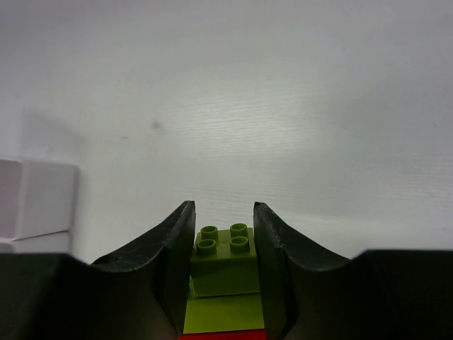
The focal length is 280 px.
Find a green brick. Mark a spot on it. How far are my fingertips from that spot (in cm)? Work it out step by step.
Where the fingertips would meet: pixel (224, 208), depth: about 14.9 cm
Green brick: pixel (224, 265), depth: about 12.4 cm
Forward = object depth - fingertip depth = 12.4 - 14.9 = -2.5 cm
Right of the fingertips: about 0.0 cm
Down from the fingertips: about 2.2 cm
Distance = sqrt(forward^2 + right^2 + down^2) = sqrt((-2.5)^2 + 0.0^2 + 2.2^2) = 3.3 cm
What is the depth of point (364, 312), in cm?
3.6
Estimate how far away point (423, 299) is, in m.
0.030
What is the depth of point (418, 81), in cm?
22.5
